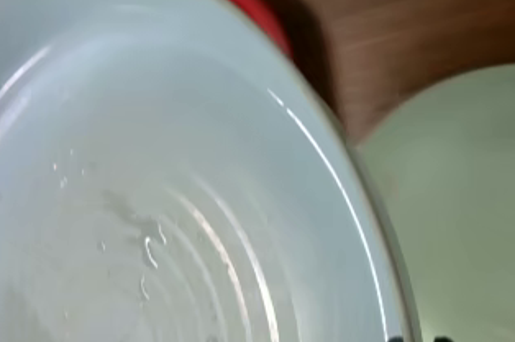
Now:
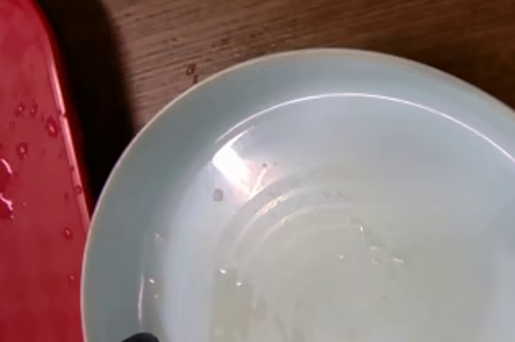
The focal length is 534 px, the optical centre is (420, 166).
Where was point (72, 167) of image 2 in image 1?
hidden
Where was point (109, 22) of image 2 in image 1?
[325, 30]
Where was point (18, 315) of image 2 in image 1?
hidden
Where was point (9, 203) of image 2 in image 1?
hidden
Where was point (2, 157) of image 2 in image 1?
hidden
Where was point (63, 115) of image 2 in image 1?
hidden
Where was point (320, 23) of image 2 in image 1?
[509, 33]
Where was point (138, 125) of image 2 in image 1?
[346, 115]
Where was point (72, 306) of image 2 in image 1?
hidden
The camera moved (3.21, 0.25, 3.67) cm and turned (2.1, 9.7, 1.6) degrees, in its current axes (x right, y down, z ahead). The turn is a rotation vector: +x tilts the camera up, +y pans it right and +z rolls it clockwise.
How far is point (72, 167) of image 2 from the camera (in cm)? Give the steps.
Same point in image 1: hidden, so can't triangulate
Depth ≈ 19.7 cm
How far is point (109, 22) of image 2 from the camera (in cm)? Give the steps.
Same point in image 1: (325, 30)
Lens distortion: small
With the camera's turn undone = (325, 30) rotated by (-2.1, -9.7, -1.6) degrees = (225, 49)
Parallax in x = 225 − 109 = 116 px
Pixels from centre = 225 − 420 = -195 px
Depth = (focal length × move right − pixels from centre × move ahead) ÷ parallax = (534 × 3.21 − (-195) × 3.67) ÷ 116 = (1714.14 − (-715.65)) ÷ 116 = 2429.79 ÷ 116 = 20.9 cm
